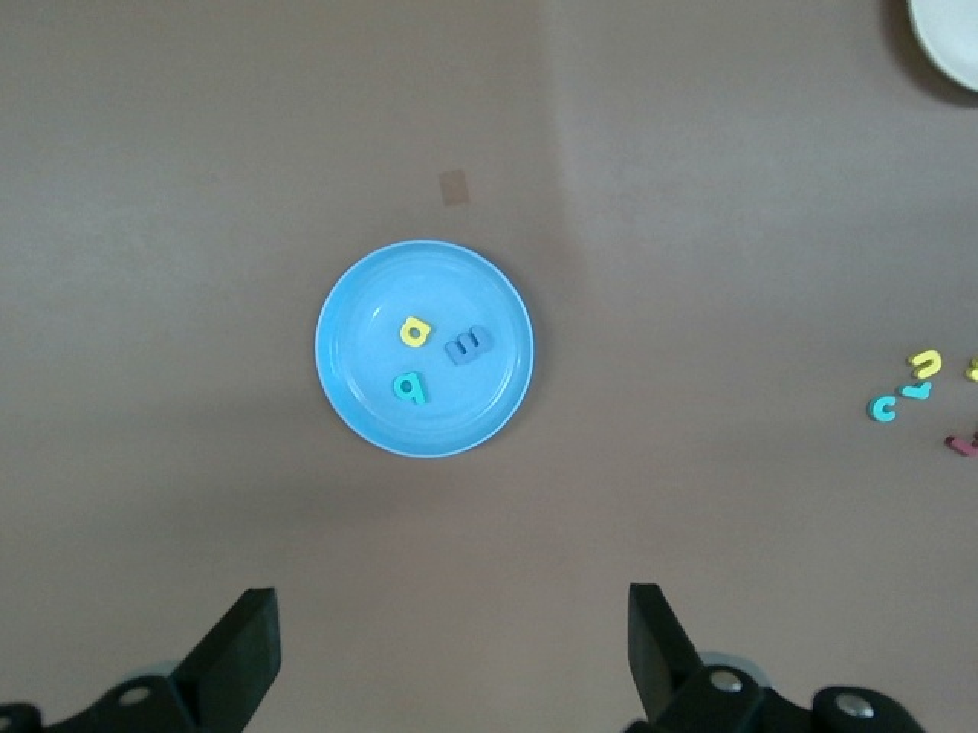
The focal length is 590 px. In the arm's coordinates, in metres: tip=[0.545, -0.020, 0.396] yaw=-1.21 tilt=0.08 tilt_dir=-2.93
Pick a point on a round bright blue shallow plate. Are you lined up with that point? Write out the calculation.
Round bright blue shallow plate: at (439, 283)
Where the gripper would land: (488, 369)
Offset right in the image: about -0.043 m
Offset up in the image: about 0.081 m
Image right, in the arm's axes = (cos(yaw), sin(yaw)) = (cos(-1.21), sin(-1.21)) = (0.353, -0.936)
Image up, in the arm's axes = (-sin(yaw), cos(yaw)) = (0.936, 0.353)
Move = offset right * image right + offset up * image up = -0.043 * (0.353, -0.936) + 0.081 * (0.936, 0.353) = (0.061, 0.069) m
New position = tip + move = (0.545, -0.020) + (0.061, 0.069) = (0.606, 0.049) m
Distance to move = sqrt(0.061^2 + 0.069^2) = 0.092 m
Lined up (within 0.02 m)? 0.092 >= 0.02, so no
